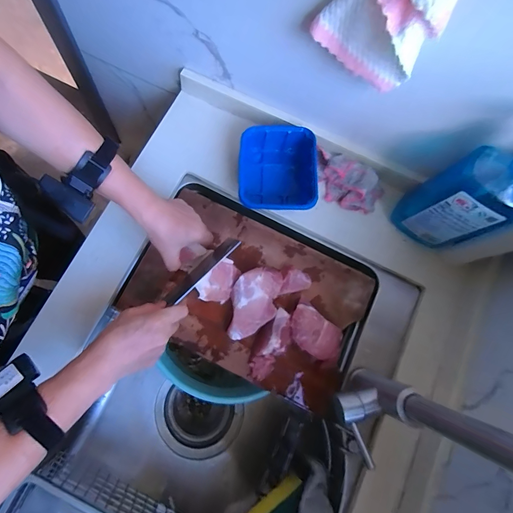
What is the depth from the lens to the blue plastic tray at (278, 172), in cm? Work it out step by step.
Opposite edges: (278, 124), (278, 210)
Actual span across the line of sight ~ 14.7 cm
Apparent span = 210 - 124 = 86 px
Focal length ~ 330 px
Depth = focal length * actual span / apparent span = 330 * 14.7 / 86 = 56.4 cm
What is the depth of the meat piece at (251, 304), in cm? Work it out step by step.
Opposite edges: (260, 267), (244, 339)
Actual span across the line of sight ~ 11.9 cm
Apparent span = sqrt((260 - 244)**2 + (339 - 267)**2) = 74 px
Depth = focal length * actual span / apparent span = 330 * 11.9 / 74 = 53.1 cm
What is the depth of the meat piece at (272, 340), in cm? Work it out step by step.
Opposite edges: (290, 315), (249, 376)
Actual span across the line of sight ~ 11.6 cm
Apparent span = sqrt((290 - 249)**2 + (376 - 315)**2) = 73 px
Depth = focal length * actual span / apparent span = 330 * 11.6 / 73 = 52.4 cm
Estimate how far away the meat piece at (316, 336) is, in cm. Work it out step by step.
Opposite edges: (291, 316), (339, 354)
Actual span across the line of sight ~ 9.8 cm
Apparent span = sqrt((339 - 291)**2 + (354 - 316)**2) = 61 px
Depth = focal length * actual span / apparent span = 330 * 9.8 / 61 = 53.0 cm
